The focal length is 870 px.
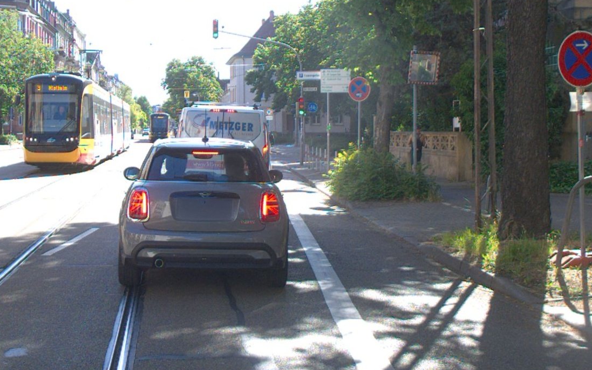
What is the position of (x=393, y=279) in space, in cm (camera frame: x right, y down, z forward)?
(106, 98, 979)

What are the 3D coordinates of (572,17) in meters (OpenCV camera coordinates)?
(8.64, -5.01, 27.89)

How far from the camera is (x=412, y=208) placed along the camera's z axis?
1852 centimetres

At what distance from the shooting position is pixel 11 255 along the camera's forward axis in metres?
10.5

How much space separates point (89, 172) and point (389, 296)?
23724mm

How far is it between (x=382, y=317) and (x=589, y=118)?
65.4 ft

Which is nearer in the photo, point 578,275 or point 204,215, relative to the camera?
point 204,215

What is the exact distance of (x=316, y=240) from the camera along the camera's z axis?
13019 mm

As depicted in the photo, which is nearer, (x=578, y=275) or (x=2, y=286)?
(x=2, y=286)

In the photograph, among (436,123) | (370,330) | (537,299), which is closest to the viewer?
(370,330)

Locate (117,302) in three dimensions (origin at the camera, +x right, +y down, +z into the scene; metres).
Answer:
(-1.61, 1.02, 7.84)

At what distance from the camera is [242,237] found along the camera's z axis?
8.23m

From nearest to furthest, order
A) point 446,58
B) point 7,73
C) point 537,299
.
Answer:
point 537,299 < point 446,58 < point 7,73

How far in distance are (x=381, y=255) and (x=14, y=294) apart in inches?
206

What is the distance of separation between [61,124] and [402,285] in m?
23.7

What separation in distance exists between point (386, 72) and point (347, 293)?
42.9 ft

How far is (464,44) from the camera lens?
26935 millimetres

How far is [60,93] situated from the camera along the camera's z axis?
30.9 metres

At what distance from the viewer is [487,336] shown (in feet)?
23.9

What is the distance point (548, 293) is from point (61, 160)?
78.7 feet

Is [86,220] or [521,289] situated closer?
[521,289]

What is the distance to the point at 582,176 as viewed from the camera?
72.9 ft

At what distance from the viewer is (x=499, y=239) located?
11.3 m
